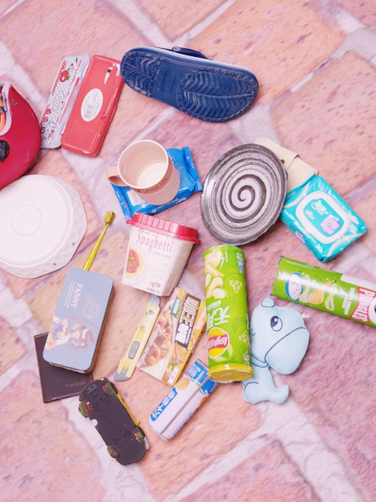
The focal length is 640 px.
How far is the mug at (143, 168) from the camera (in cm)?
107.2
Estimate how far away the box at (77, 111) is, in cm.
123.6
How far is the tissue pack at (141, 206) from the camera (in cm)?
115.0
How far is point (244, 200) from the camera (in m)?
1.080
